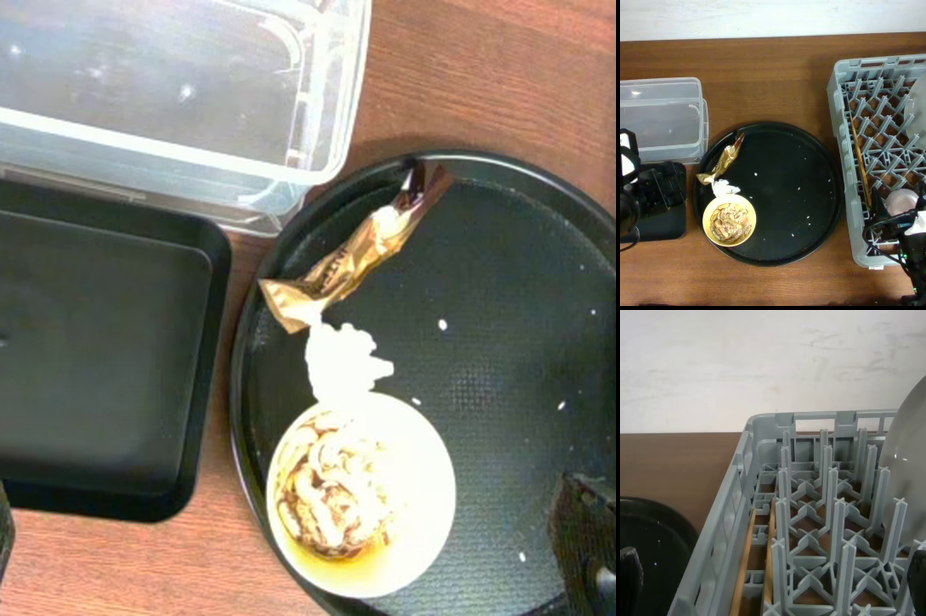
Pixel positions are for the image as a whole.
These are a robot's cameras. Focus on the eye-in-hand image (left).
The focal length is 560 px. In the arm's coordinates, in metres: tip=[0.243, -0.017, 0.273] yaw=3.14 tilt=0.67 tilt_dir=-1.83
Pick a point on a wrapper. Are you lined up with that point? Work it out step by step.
Wrapper: at (354, 257)
Spot straight below the gripper: (199, 436)
Error right in the image ≈ 0.103 m
Error up in the image ≈ 0.123 m
Image right, in the arm's axes = (cos(yaw), sin(yaw)) = (cos(3.14), sin(3.14)) = (-1.000, 0.002)
Image up, in the arm's axes = (-sin(yaw), cos(yaw)) = (-0.002, -1.000)
Move = error right · image right + error up · image up = 0.103 · (-1.000, 0.002) + 0.123 · (-0.002, -1.000) = (-0.103, -0.123) m
New position = tip + move = (0.243, -0.017) + (-0.103, -0.123) = (0.140, -0.140) m
Distance to move = √((-0.103)² + (-0.123)²) = 0.160 m
Lined up (within 0.02 m)? 0.160 ≥ 0.02, so no
